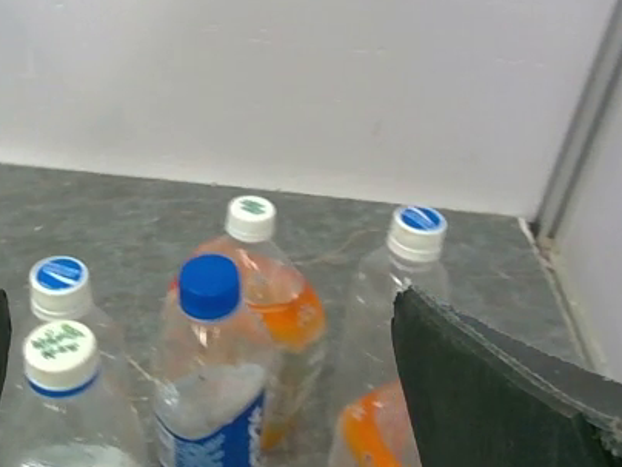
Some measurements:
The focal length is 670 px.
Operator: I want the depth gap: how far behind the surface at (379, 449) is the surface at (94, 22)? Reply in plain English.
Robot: Approximately 36.8 centimetres.
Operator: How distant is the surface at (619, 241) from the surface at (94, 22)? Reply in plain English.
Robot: Straight line: 58.7 centimetres.
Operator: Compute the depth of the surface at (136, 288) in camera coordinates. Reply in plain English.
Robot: 63.0 centimetres, roughly.
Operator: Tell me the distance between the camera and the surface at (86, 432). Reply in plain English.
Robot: I'd estimate 28.1 centimetres.
